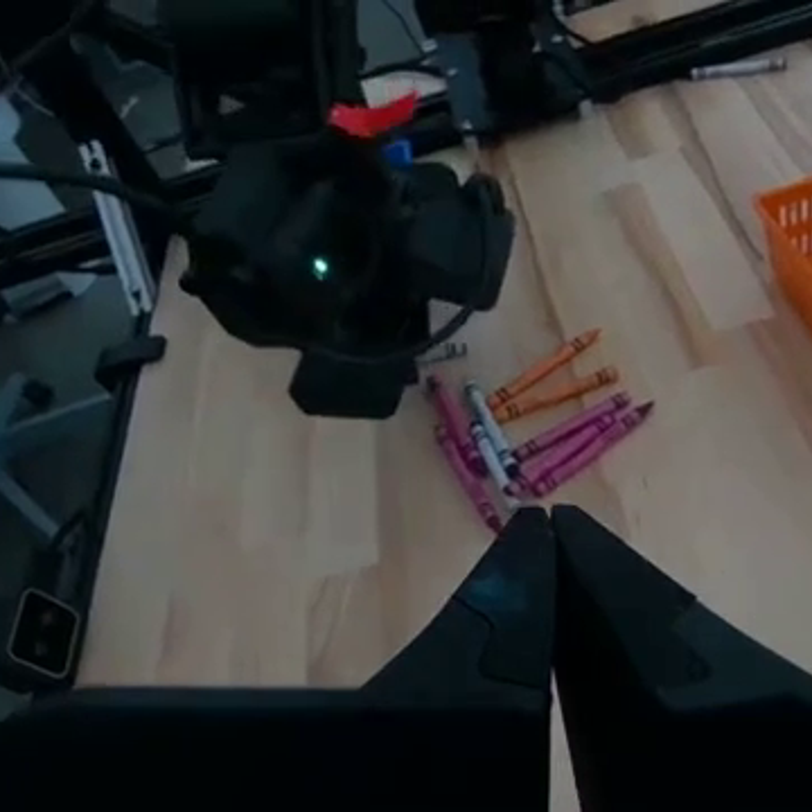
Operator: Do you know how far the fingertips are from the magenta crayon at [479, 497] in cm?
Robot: It measures 32.8 cm.
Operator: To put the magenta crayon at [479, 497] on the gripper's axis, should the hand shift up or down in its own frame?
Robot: Move down.
